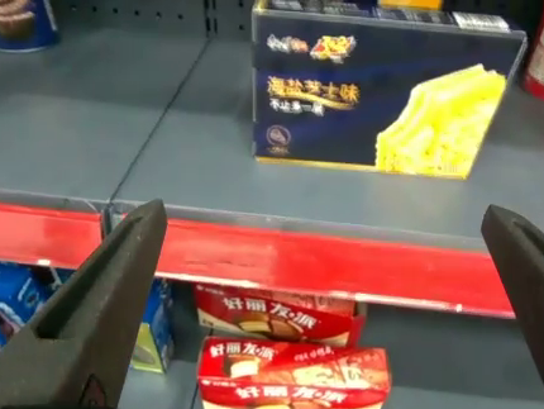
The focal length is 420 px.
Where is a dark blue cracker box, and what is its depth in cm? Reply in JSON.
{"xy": [380, 84], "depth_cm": 27.8}
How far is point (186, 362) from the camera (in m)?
0.643
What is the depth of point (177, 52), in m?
0.449
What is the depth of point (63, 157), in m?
0.310
